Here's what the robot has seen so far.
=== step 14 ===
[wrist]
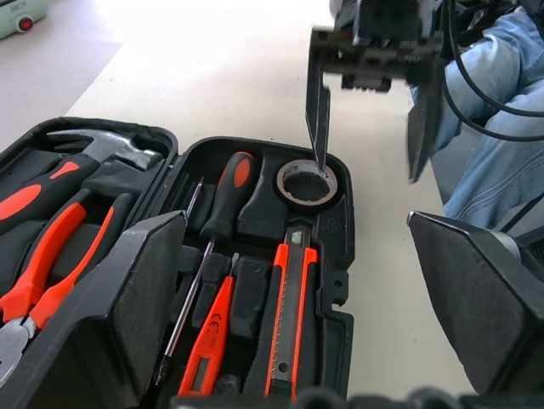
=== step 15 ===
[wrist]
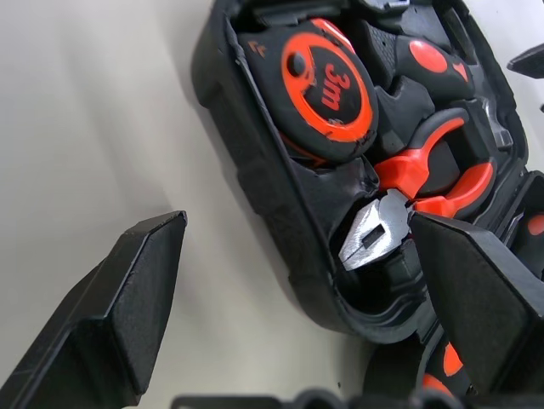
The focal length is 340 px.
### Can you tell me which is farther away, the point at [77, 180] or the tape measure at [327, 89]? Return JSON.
{"value": "tape measure at [327, 89]"}

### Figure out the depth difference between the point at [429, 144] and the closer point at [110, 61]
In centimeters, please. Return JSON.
{"value_cm": 5.2}

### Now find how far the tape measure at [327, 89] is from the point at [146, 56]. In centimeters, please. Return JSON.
{"value_cm": 6.5}

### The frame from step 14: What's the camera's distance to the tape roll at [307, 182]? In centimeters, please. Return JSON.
{"value_cm": 27.5}

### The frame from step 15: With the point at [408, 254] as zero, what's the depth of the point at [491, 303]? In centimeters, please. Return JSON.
{"value_cm": -6.5}

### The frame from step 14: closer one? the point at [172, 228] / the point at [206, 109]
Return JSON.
{"value": "point at [172, 228]"}

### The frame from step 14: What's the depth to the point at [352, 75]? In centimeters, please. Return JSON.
{"value_cm": 22.2}

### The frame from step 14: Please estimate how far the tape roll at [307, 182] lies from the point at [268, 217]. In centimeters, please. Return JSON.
{"value_cm": 5.2}

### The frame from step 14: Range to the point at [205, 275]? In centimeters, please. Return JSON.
{"value_cm": 21.1}

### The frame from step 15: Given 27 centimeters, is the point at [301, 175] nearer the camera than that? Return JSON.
{"value": true}

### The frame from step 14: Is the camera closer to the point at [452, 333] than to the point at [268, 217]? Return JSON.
{"value": true}

